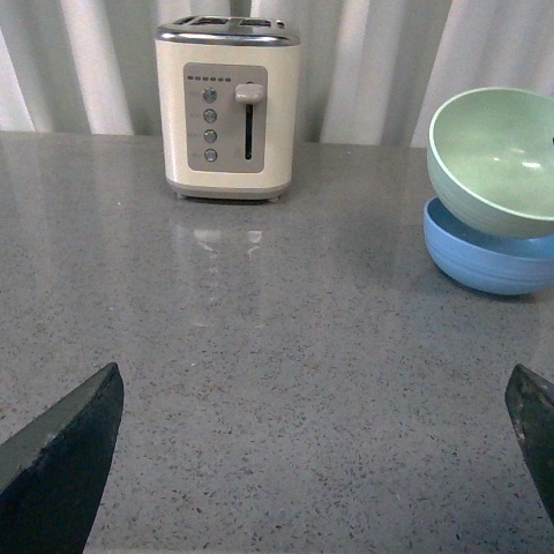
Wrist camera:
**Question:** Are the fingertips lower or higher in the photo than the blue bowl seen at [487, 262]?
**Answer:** lower

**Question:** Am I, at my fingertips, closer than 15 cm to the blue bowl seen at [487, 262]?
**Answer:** no

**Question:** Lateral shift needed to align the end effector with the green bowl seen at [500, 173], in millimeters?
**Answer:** right 202 mm

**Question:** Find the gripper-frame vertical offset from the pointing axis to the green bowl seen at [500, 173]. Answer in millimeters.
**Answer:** down 51 mm

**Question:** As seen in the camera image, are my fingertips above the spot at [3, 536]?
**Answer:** yes

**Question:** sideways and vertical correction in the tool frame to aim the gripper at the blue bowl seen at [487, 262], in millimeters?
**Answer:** right 164 mm, down 96 mm

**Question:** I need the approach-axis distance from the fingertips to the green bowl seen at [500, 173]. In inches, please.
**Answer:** 13.0 in

